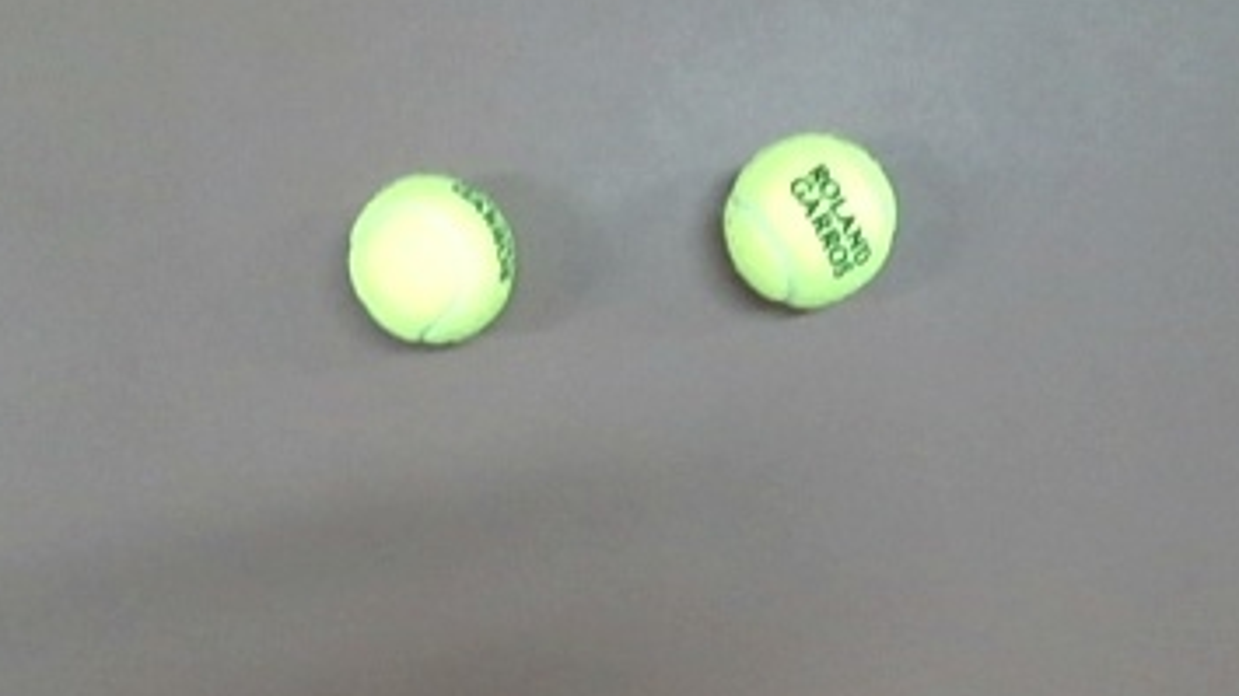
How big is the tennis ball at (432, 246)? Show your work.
Physical span ≈ 6.6 cm
Opposite edges: (432, 176), (432, 344)
Apparent span = 344 - 176 = 168 px
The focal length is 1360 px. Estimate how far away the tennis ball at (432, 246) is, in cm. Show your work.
Distance = focal length * physical span / apparent span = 1360 * 6.6 / 168 = 53.4 cm
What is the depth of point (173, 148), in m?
0.582
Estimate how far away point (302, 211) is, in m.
0.587
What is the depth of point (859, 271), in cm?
53.9
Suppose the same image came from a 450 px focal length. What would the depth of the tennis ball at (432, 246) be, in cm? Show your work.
Distance = focal length * physical span / apparent span = 450 * 6.6 / 168 = 17.7 cm
